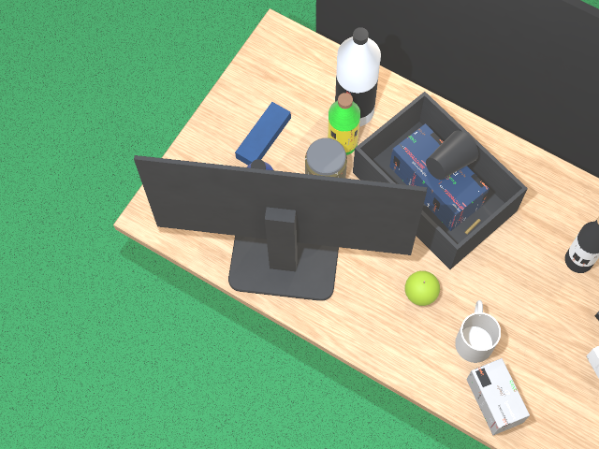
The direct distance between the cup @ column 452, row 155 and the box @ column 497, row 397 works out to 0.49 m.
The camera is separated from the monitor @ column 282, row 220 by 2.00 m.
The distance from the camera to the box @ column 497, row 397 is 2.08 m.
